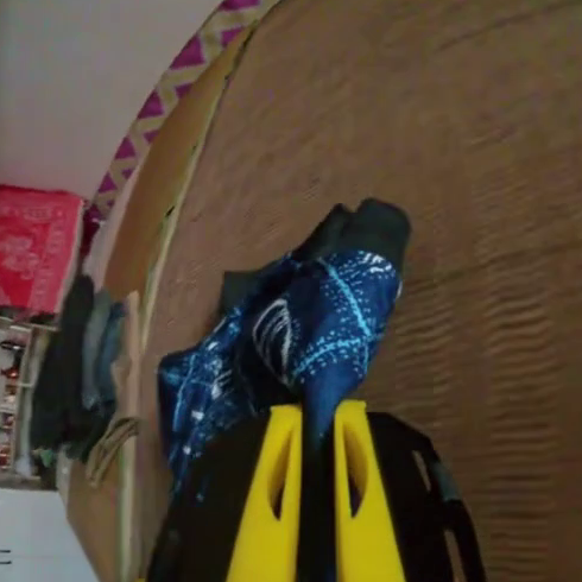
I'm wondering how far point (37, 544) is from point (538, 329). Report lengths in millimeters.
Approximately 3303 mm.
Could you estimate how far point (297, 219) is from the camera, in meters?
Its depth is about 0.450 m.
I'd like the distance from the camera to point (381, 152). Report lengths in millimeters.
Roughly 379 mm.
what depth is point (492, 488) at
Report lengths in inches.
6.3 in or so.
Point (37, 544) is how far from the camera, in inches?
Estimated at 68.7 in.
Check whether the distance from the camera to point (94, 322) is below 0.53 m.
No.
